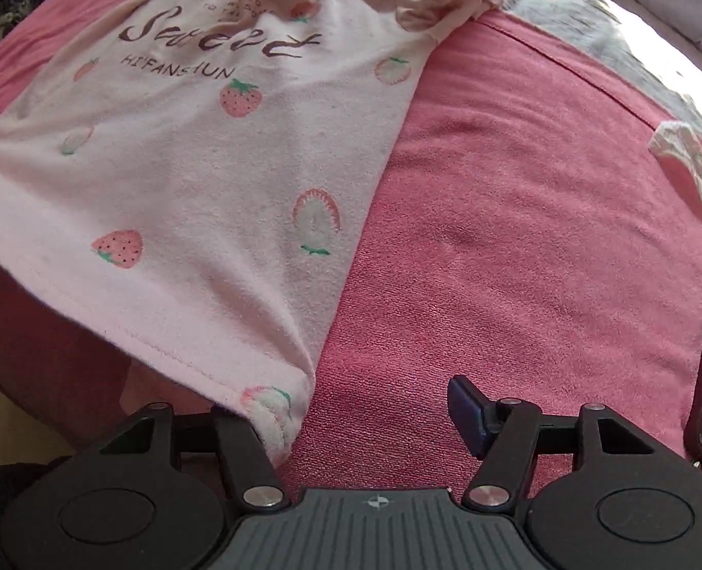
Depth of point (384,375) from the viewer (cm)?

17.9 cm

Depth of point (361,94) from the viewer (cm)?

24.2 cm

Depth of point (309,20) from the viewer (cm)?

26.7 cm

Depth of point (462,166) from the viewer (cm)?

23.5 cm

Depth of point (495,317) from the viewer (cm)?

19.6 cm

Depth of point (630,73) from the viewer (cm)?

34.0 cm

